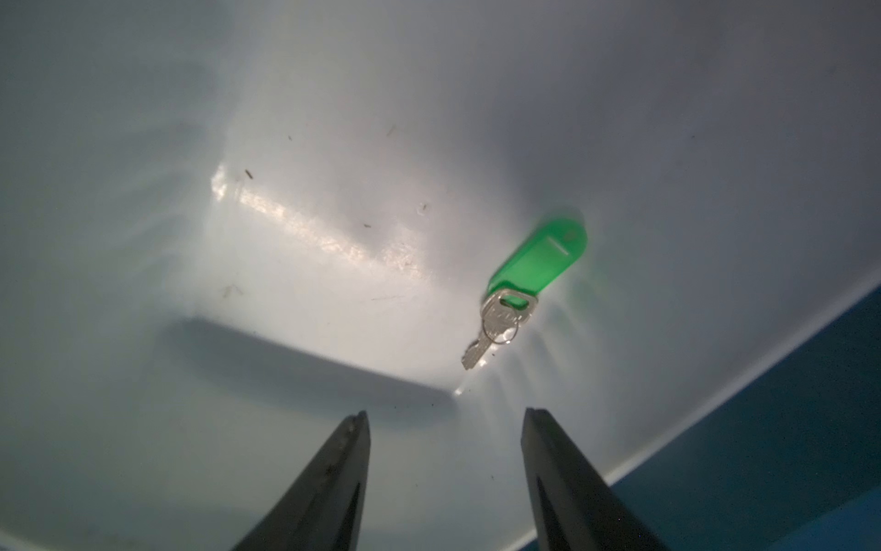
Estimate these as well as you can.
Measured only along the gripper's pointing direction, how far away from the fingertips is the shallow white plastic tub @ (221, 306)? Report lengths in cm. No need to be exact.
4 centimeters.

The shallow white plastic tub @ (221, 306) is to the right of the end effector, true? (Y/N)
N.

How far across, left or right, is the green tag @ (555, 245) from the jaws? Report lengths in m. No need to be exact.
Right: 0.04 meters.

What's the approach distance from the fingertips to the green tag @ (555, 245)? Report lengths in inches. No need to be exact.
2 inches.

